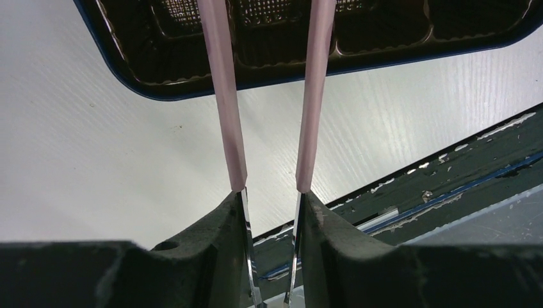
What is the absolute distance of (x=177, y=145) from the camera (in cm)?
19.7

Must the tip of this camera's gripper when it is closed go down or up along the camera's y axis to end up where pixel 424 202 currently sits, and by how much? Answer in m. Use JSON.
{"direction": "down", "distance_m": 0.030}

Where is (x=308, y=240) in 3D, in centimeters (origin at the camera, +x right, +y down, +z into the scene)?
(1.2, 3.1, 9.9)

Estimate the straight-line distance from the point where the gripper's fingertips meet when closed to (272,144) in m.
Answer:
0.066

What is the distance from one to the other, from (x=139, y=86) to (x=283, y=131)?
11.3 cm

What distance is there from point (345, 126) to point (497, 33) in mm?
105

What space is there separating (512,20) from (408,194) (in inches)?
7.29

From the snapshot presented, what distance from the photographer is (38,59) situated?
14.9 cm

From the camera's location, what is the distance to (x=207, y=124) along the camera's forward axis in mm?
190

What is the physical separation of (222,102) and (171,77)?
32 millimetres

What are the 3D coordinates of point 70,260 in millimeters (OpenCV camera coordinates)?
(-24, 13, 33)

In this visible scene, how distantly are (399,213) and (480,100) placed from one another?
0.133 m

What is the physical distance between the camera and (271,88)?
0.592 ft

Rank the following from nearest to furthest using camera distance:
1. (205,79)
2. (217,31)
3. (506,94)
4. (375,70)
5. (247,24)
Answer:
(217,31)
(205,79)
(247,24)
(375,70)
(506,94)

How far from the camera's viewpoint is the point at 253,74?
0.115 metres

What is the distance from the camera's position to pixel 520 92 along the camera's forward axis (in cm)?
21.3

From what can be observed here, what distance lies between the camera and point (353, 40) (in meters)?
0.123

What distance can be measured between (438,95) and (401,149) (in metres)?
0.051

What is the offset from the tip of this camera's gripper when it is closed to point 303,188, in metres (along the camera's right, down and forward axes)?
(0.015, -0.003, -0.022)

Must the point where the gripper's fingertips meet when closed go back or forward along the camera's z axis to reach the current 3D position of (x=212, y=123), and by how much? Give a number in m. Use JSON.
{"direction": "forward", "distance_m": 0.041}

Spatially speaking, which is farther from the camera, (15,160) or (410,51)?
(15,160)

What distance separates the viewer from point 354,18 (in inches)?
5.72

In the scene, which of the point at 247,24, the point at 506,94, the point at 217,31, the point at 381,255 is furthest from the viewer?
the point at 506,94

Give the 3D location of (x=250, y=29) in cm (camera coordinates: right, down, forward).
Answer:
(-1.3, -6.5, 14.3)

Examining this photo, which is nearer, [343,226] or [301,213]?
[343,226]

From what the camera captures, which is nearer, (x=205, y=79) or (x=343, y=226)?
(x=343, y=226)

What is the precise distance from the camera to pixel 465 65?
19.1cm
